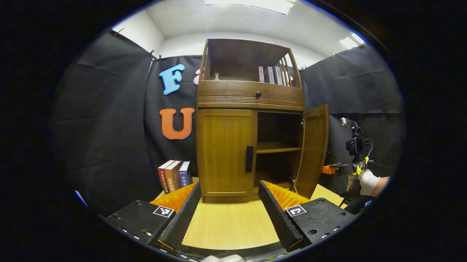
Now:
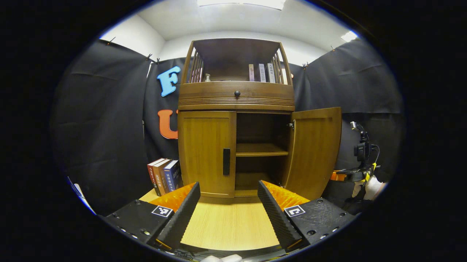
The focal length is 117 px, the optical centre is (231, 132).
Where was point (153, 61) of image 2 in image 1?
[155, 58]
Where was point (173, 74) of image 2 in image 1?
[177, 72]
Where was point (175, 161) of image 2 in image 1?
[187, 162]
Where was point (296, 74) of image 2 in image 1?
[295, 77]
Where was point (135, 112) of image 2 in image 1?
[135, 111]
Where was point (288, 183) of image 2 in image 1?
[298, 178]
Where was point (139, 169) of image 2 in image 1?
[140, 172]
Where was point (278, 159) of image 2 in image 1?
[287, 156]
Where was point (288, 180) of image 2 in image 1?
[298, 175]
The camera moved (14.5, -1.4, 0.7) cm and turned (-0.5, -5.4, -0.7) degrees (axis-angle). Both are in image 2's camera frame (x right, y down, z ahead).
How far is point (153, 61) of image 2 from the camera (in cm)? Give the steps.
Same point in image 1: (155, 58)
Lens distortion: too large to triangulate
Depth ≈ 83.7 cm
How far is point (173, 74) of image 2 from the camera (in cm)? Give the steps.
Same point in image 1: (177, 72)
Lens distortion: too large to triangulate
Depth ≈ 90.3 cm
